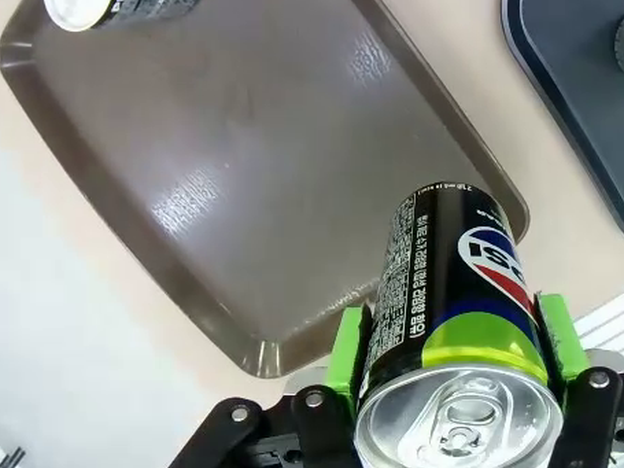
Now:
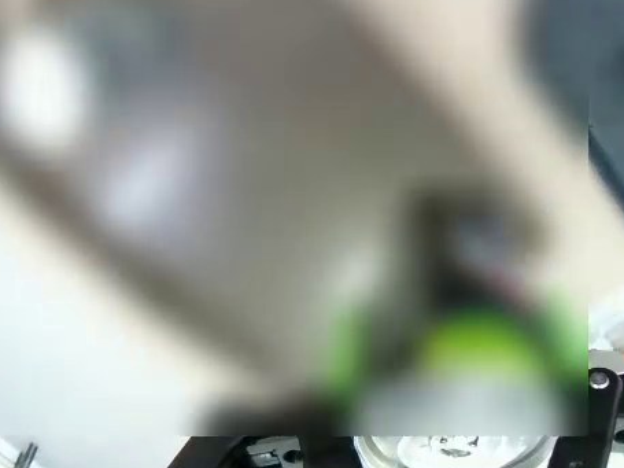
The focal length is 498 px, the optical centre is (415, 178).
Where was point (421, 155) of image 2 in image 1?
[402, 120]
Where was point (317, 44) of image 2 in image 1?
[314, 4]
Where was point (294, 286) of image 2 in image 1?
[272, 249]
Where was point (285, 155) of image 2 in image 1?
[276, 108]
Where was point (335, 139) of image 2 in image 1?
[323, 95]
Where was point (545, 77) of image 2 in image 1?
[523, 52]
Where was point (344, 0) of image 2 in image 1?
out of view
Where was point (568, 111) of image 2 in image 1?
[546, 89]
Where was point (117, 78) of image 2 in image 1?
[140, 23]
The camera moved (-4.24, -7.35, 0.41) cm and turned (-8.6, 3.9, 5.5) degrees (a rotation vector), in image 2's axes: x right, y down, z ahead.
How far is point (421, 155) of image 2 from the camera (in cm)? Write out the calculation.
In image 1: (402, 120)
Lens distortion: small
Corrected for the turn = (402, 120) rotated by (8.6, -3.9, -5.5) degrees = (358, 45)
Parallax in y = 45 − 155 = -110 px
Pixels from centre = 45 − 178 = -133 px
Depth = (focal length × move down − pixels from centre × move ahead) / parallax = (498 × (-7.35) − (-133) × 0.41) / (-110) = (-3660.3 − (-54.53)) / (-110) = -3605.77 / (-110) = 32.8 cm
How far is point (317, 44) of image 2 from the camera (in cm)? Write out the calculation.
In image 1: (314, 4)
Lens distortion: too large to triangulate
Depth ≈ 28.2 cm
